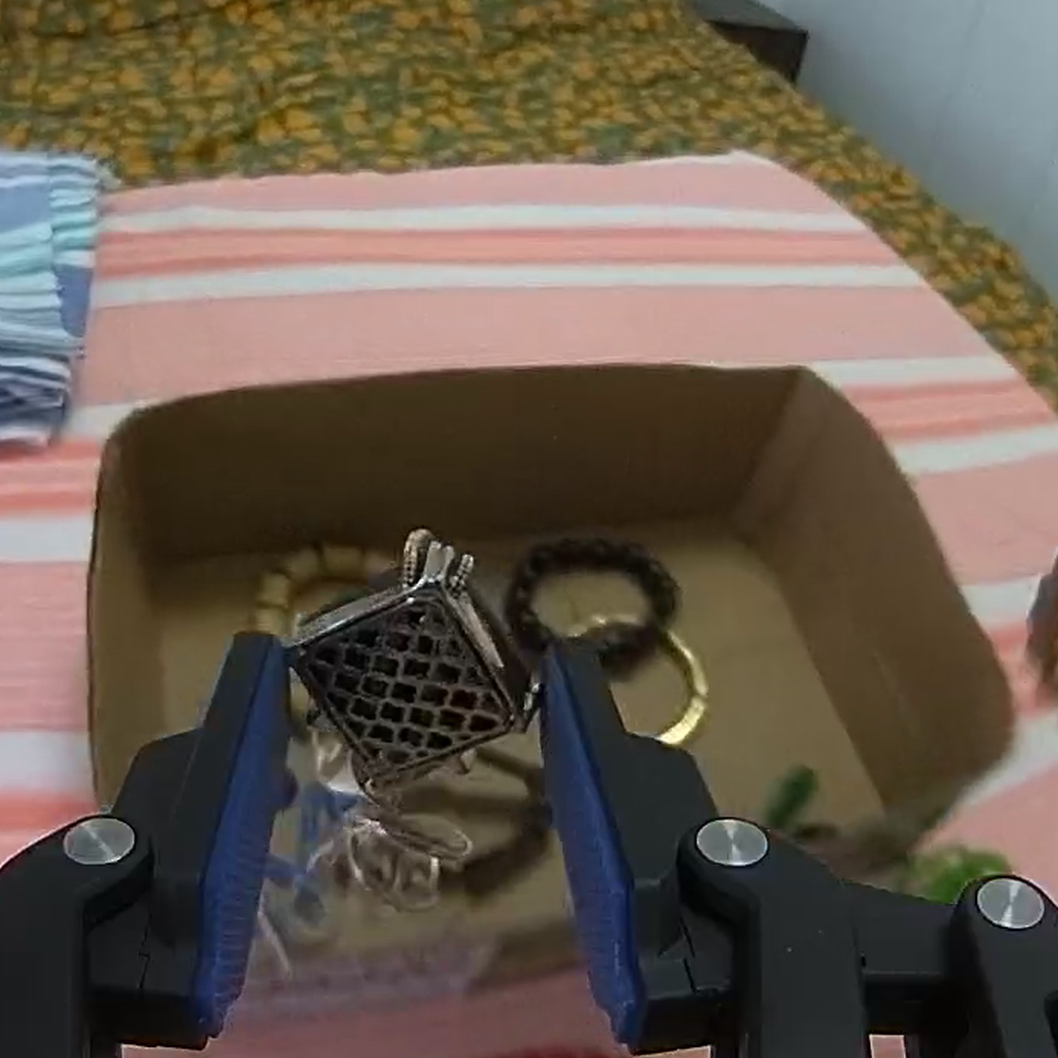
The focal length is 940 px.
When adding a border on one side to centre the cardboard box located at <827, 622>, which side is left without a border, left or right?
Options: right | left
left

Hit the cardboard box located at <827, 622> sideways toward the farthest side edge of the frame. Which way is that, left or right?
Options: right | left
left

